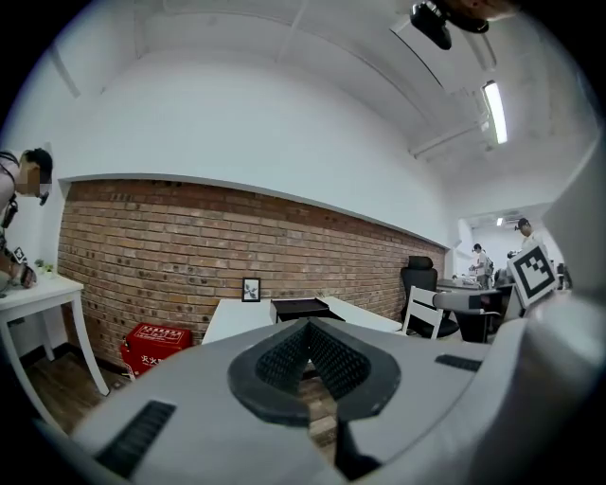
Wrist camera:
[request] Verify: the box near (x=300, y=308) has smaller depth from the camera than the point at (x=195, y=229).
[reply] yes
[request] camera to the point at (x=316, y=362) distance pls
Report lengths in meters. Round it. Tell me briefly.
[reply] The point at (x=316, y=362) has a depth from the camera of 0.09 meters.
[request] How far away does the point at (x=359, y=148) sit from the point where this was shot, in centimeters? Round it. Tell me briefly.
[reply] Seen from the camera, the point at (x=359, y=148) lies at a depth of 116 centimeters.
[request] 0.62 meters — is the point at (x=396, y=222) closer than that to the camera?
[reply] no
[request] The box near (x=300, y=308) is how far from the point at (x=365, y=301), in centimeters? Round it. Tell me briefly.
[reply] Between the point at (x=365, y=301) and the box near (x=300, y=308), the distance is 91 centimeters.
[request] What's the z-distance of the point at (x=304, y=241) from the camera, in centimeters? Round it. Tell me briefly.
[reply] Relative to the camera, the point at (x=304, y=241) sits at a depth of 101 centimeters.
